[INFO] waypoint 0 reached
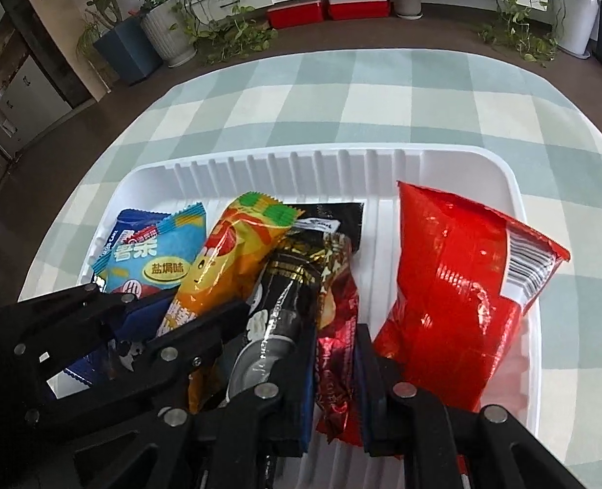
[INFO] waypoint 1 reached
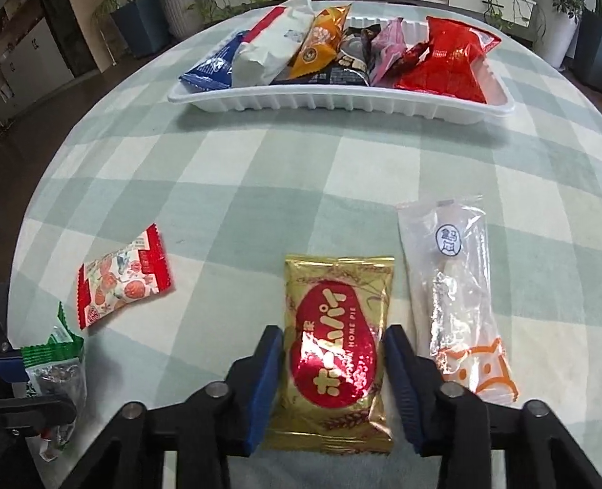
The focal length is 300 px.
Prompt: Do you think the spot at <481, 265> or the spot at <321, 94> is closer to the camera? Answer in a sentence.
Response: Measured from the camera, the closer of the spot at <481, 265> and the spot at <321, 94> is the spot at <481, 265>.

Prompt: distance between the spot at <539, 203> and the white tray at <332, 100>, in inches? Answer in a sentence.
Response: Taking depth into account, the spot at <539, 203> and the white tray at <332, 100> are 6.1 inches apart.

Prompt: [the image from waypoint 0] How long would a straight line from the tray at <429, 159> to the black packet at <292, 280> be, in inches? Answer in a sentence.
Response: Taking depth into account, the tray at <429, 159> and the black packet at <292, 280> are 3.8 inches apart.

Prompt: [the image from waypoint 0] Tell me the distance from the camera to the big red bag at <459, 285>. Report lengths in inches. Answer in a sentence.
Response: The depth of the big red bag at <459, 285> is 3.4 inches.

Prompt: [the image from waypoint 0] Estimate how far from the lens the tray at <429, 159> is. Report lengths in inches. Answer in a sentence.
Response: The picture puts the tray at <429, 159> at a depth of 5.7 inches.

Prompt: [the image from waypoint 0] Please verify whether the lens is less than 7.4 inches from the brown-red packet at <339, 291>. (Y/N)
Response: Y

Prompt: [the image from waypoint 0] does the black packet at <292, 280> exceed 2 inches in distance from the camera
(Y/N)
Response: Y

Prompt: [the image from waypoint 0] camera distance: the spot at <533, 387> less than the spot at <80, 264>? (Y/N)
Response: Y

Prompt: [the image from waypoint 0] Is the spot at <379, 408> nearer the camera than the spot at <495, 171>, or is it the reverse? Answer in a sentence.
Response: Comparing the spot at <379, 408> and the spot at <495, 171>, the smaller distance from the camera belongs to the spot at <379, 408>.

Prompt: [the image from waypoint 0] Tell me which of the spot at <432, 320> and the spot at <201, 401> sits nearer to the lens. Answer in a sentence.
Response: Of the two, the spot at <432, 320> and the spot at <201, 401>, the one nearest the camera is the spot at <432, 320>.

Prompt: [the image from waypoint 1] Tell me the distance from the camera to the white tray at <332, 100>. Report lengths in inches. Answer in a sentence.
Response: The z-distance from the camera to the white tray at <332, 100> is 7.6 inches.

